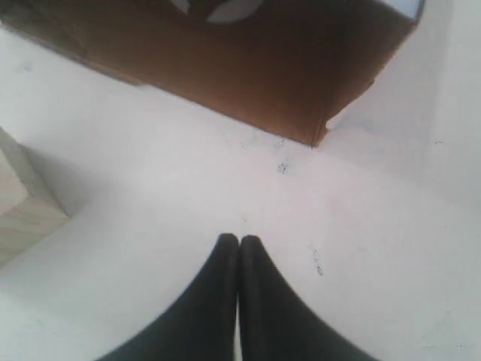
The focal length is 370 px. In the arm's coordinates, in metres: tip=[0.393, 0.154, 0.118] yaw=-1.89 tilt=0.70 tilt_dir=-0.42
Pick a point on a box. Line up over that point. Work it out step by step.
Box: pixel (279, 69)
Spot straight below the gripper: (217, 278)
Gap right in the image ~ 0.041 m
Gap up in the image ~ 0.147 m
Image right, in the arm's axes = (cos(yaw), sin(yaw)) = (cos(-1.89), sin(-1.89)) = (-0.314, -0.949)
Image up, in the arm's axes = (-sin(yaw), cos(yaw)) = (0.949, -0.314)
Move = gap right * image right + gap up * image up = 0.041 * (-0.314, -0.949) + 0.147 * (0.949, -0.314) = (0.127, -0.085) m
Goal = tip + move = (0.393, 0.154) + (0.127, -0.085) = (0.520, 0.069) m
Distance to move = sqrt(0.127**2 + (-0.085)**2) = 0.153 m
Lined up before the move (within 0.02 m)? 0.153 >= 0.02, so no
